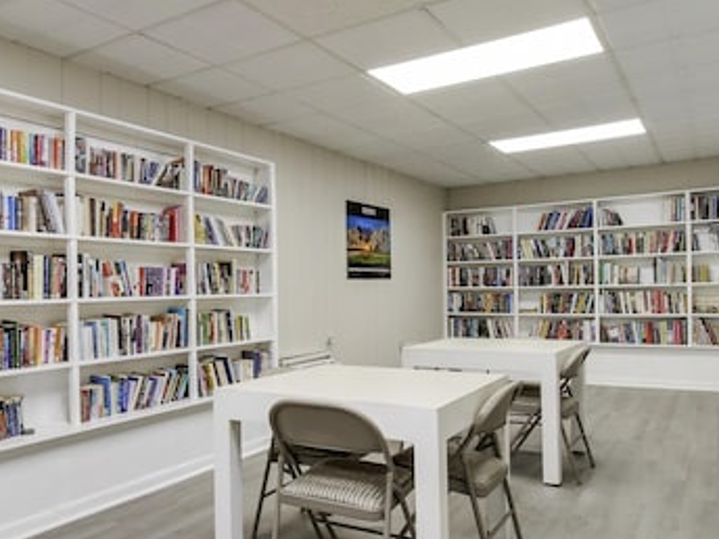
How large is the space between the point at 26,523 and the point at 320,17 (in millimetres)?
2993

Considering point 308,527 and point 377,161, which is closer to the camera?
point 308,527

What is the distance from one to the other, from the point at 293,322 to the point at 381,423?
10.9 ft

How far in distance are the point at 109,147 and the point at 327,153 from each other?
2.77m

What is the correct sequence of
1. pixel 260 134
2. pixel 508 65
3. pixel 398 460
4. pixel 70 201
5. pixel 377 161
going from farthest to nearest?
pixel 377 161 → pixel 260 134 → pixel 508 65 → pixel 70 201 → pixel 398 460

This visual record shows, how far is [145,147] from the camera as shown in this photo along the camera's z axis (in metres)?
4.19

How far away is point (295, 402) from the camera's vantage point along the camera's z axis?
2285 mm

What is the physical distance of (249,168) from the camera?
518cm

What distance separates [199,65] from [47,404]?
2.22m

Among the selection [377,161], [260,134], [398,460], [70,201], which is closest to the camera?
[398,460]

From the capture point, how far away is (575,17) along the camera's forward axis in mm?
3652

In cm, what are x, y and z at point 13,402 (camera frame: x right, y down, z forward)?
(-176, 67, 300)

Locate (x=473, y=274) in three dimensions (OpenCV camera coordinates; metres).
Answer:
(1.46, 0.09, 9.06)

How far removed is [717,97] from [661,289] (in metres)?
3.19

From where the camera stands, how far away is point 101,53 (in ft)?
11.7

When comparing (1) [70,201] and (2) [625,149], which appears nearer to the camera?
(1) [70,201]

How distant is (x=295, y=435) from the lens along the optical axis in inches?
93.5

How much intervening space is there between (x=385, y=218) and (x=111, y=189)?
3.98 meters

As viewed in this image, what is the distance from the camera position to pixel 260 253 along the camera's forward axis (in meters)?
5.00

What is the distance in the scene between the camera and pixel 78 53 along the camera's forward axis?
140 inches

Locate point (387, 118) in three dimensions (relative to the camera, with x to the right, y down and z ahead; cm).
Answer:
(19, -120, 536)

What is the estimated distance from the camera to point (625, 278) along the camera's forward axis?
8.25 metres

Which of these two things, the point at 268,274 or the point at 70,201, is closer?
the point at 70,201
